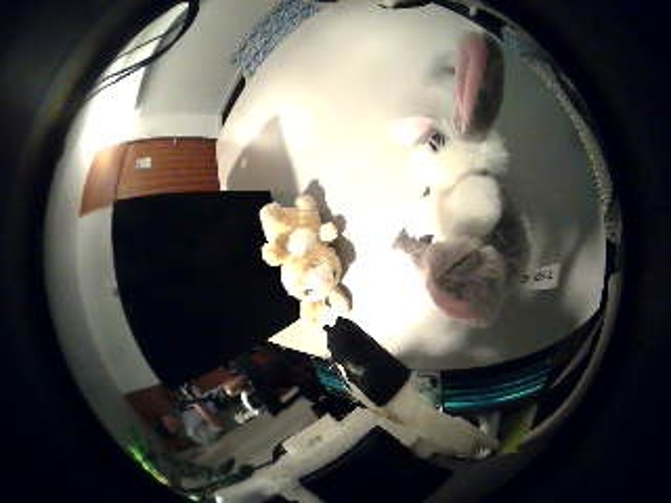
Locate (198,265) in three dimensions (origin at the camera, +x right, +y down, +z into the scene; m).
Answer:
(-0.190, 0.025, 0.182)

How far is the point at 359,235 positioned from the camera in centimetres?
20.3

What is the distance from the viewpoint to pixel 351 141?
0.182 m

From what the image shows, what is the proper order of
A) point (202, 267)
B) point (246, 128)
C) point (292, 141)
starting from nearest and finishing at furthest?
point (202, 267), point (292, 141), point (246, 128)

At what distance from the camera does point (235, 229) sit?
237 millimetres

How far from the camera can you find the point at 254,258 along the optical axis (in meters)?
0.256

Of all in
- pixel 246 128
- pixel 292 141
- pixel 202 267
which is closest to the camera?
pixel 202 267

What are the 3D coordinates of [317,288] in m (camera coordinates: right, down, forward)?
(-0.017, 0.048, 0.184)

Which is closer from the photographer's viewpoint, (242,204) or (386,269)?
(386,269)

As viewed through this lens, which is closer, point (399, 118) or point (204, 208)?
point (399, 118)

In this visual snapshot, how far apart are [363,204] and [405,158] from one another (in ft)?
0.240

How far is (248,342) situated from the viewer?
0.705 feet

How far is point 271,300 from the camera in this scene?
265 mm

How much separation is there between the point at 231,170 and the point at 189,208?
32.2 centimetres

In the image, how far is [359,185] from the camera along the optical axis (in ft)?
0.620

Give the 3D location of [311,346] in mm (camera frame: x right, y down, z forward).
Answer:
(-47, 224, 321)

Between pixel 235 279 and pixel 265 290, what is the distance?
0.056 meters

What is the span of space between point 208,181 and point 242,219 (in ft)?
10.109

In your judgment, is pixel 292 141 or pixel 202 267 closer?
pixel 202 267

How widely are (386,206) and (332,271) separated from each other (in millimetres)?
100

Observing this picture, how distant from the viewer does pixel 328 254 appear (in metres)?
0.198

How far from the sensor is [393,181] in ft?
0.535

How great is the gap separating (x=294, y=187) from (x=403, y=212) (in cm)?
18.4
